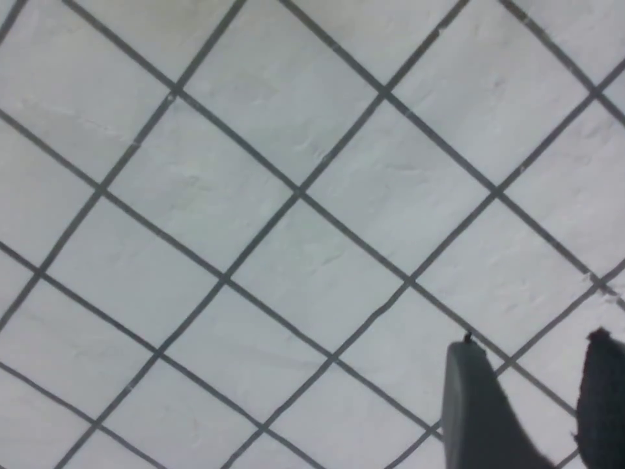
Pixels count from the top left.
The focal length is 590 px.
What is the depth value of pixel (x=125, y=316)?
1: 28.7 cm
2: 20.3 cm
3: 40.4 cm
2: 20.3 cm
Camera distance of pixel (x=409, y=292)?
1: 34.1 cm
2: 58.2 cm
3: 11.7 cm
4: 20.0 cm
4: 20.0 cm
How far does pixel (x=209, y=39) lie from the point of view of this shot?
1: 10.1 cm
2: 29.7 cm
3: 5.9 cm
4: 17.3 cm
4: 17.3 cm
